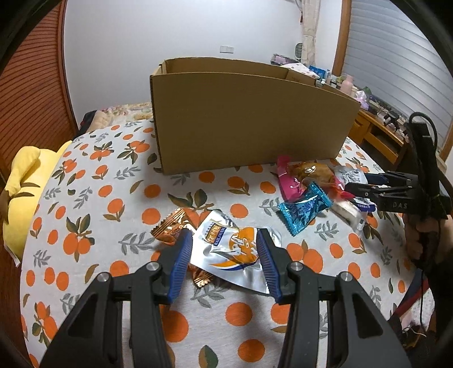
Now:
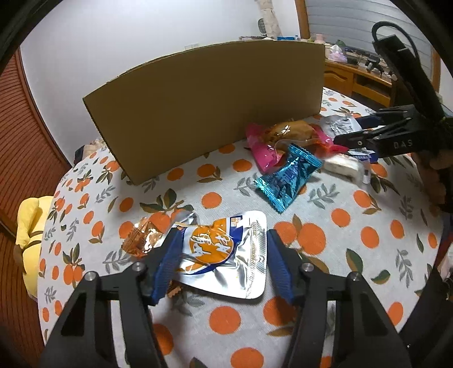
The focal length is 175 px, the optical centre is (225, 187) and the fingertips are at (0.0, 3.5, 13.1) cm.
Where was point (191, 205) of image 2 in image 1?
[221, 210]
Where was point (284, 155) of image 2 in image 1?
[305, 190]
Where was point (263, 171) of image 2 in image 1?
[287, 199]
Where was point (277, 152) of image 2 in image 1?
[302, 187]
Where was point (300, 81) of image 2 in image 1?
[331, 128]
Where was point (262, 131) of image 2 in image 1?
[290, 163]
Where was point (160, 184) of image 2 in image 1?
[191, 182]
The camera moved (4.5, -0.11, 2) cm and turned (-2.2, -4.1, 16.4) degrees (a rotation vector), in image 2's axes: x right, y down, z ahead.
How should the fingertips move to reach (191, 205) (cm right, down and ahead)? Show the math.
In image 1: (221, 210)
Lens distortion: small
Without the rotation = (221, 210) rotated by (2.2, 4.1, -16.4) degrees = (239, 202)
Parallax in x = 239 - 191 = 48 px
Pixels from centre = 239 - 225 = 14 px
Depth = (focal length * move right - pixels from centre * move ahead) / parallax = (175 * 4.5 - 14 * 2) / 48 = (787.5 - 28) / 48 = 759.5 / 48 = 15.8 cm
Right of the camera = (x - centre x) * depth / focal length = (191 - 225) * 15.8 / 175 = -3.1 cm
Down from the camera = (y - centre y) * depth / focal length = (205 - 187) * 15.8 / 175 = 1.6 cm
Offset = (right, down, depth) - fingertips = (-3.1, 1.6, 15.8) - (0.0, 3.5, 13.1) = (-3.1, -1.9, 2.7) cm
Between the fingers? no
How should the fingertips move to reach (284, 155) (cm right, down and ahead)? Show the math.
In image 1: (305, 190)
Lens distortion: too large to triangulate
Depth by eye ≈ 16.3 cm
Right of the camera ≈ 5.9 cm
Down from the camera ≈ -3.2 cm
Offset = (right, down, depth) - fingertips = (5.9, -3.2, 16.3) - (0.0, 3.5, 13.1) = (5.9, -6.7, 3.2) cm
Between the fingers? no
